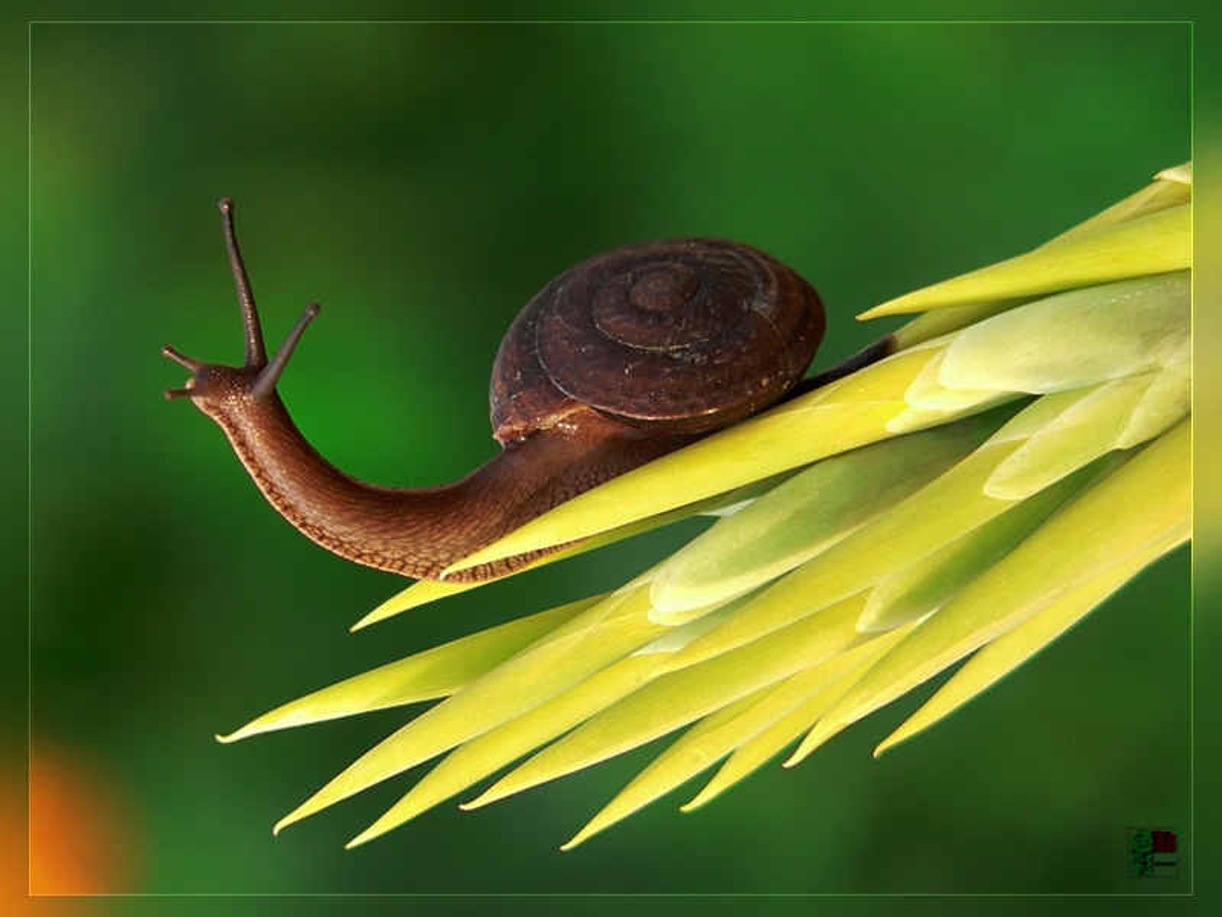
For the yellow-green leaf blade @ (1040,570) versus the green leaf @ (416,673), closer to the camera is the yellow-green leaf blade.
